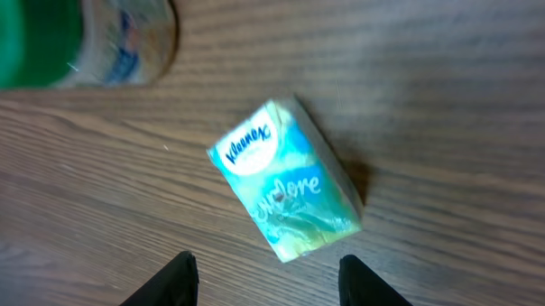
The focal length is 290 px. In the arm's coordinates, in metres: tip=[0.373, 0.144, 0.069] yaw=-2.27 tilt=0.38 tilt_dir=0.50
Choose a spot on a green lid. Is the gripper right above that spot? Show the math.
Green lid: pixel (36, 28)
Going straight down, the gripper lands at: (312, 206)
Offset right in the picture ≈ -0.093 m
Offset up in the picture ≈ 0.077 m
Picture right, in the arm's axes = (cos(yaw), sin(yaw)) = (cos(-2.27), sin(-2.27)) = (-0.644, -0.765)
Picture up, in the arm's axes = (-sin(yaw), cos(yaw)) = (0.765, -0.644)
Move = offset right · picture right + offset up · picture up = -0.093 · (-0.644, -0.765) + 0.077 · (0.765, -0.644) = (0.119, 0.022) m
Target = tip + move = (0.373, 0.144) + (0.119, 0.022) = (0.492, 0.166) m
Distance to move = √(0.119² + 0.022²) = 0.121 m
Lined up (within 0.02 m)? 0.121 ≥ 0.02, so no
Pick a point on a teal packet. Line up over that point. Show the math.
Teal packet: pixel (272, 156)
Going straight down, the gripper lands at: (312, 206)
Offset right in the picture ≈ -0.020 m
Offset up in the picture ≈ 0.022 m
Picture right, in the arm's axes = (cos(yaw), sin(yaw)) = (cos(-2.27), sin(-2.27)) = (-0.644, -0.765)
Picture up, in the arm's axes = (-sin(yaw), cos(yaw)) = (0.765, -0.644)
Move = offset right · picture right + offset up · picture up = -0.020 · (-0.644, -0.765) + 0.022 · (0.765, -0.644) = (0.030, 0.001) m
Target = tip + move = (0.373, 0.144) + (0.030, 0.001) = (0.403, 0.145) m
Distance to move = √(0.030² + 0.001²) = 0.030 m
Already lined up (within 0.02 m)? 0.030 ≥ 0.02, so no
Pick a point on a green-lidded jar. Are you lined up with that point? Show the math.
Green-lidded jar: pixel (68, 43)
Going straight down, the gripper lands at: (312, 206)
Offset right in the picture ≈ -0.093 m
Offset up in the picture ≈ 0.072 m
Picture right, in the arm's axes = (cos(yaw), sin(yaw)) = (cos(-2.27), sin(-2.27)) = (-0.644, -0.765)
Picture up, in the arm's axes = (-sin(yaw), cos(yaw)) = (0.765, -0.644)
Move = offset right · picture right + offset up · picture up = -0.093 · (-0.644, -0.765) + 0.072 · (0.765, -0.644) = (0.115, 0.025) m
Target = tip + move = (0.373, 0.144) + (0.115, 0.025) = (0.488, 0.169) m
Distance to move = √(0.115² + 0.025²) = 0.118 m
Lined up (within 0.02 m)? 0.118 ≥ 0.02, so no
